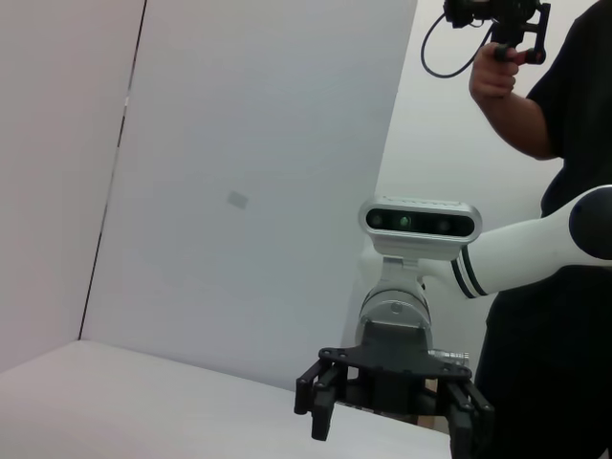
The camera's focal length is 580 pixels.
Question: Which of these two is further from the camera: point 63,33, point 154,40?
Answer: Point 154,40

Question: Which of these two is further from the camera: point 333,244, point 512,215?
Answer: Point 512,215

Question: Which of these two is further from the camera: point 491,350, point 489,156?
Answer: Point 489,156

Question: please estimate depth for point 128,193
[centimetres]
Answer: 92.4 cm

